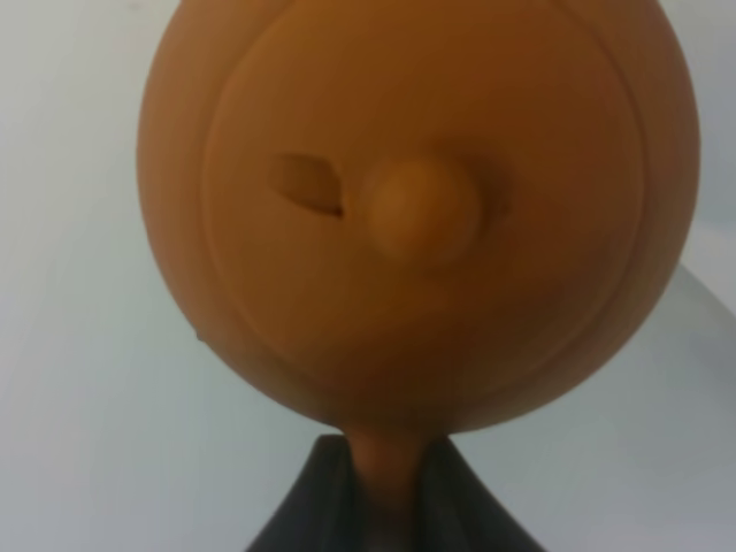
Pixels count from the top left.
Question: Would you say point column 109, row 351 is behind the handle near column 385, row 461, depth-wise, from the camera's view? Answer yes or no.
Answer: yes

